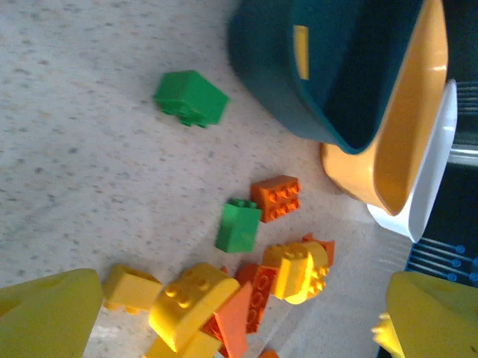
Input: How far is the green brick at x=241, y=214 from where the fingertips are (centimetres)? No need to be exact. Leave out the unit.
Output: 14
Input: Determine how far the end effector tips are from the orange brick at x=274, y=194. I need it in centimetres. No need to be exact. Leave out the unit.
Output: 16
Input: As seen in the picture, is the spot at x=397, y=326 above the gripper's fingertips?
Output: no
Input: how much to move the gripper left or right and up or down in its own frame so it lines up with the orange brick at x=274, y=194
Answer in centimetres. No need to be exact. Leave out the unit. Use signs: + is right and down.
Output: [3, 5]
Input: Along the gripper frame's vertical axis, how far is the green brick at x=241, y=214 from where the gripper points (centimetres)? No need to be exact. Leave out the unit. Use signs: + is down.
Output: 6
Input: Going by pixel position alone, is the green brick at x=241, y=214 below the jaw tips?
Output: no
